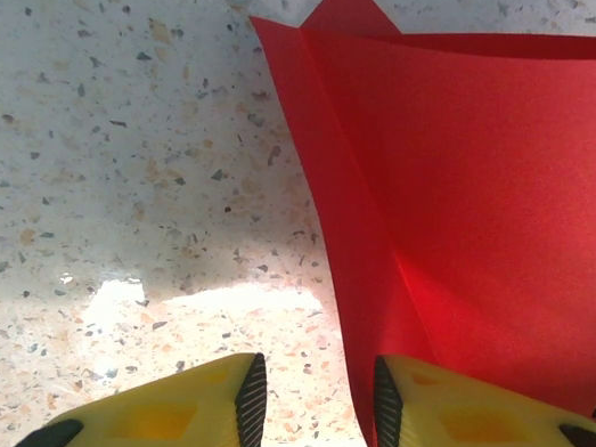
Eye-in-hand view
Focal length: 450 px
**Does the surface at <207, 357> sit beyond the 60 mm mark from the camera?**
yes

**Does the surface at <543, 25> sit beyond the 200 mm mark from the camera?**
no

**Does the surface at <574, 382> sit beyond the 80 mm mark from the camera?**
yes

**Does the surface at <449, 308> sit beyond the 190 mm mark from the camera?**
no

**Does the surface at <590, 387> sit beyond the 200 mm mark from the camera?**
no

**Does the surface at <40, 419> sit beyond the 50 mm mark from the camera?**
yes

